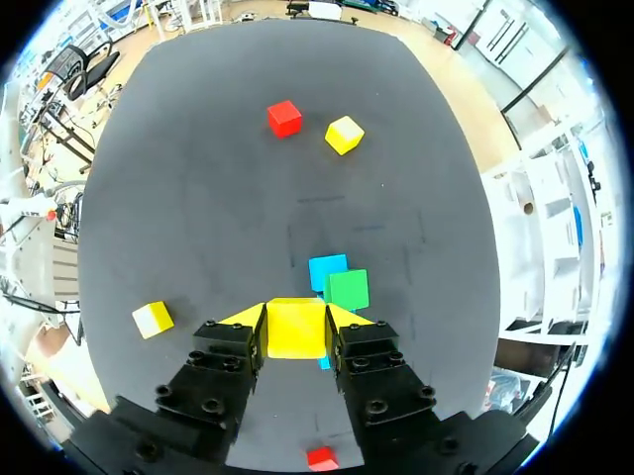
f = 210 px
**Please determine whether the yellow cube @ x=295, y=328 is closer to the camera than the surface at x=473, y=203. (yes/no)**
yes

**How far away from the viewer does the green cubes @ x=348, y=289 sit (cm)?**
15.0 centimeters

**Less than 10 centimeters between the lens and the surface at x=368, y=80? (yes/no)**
no

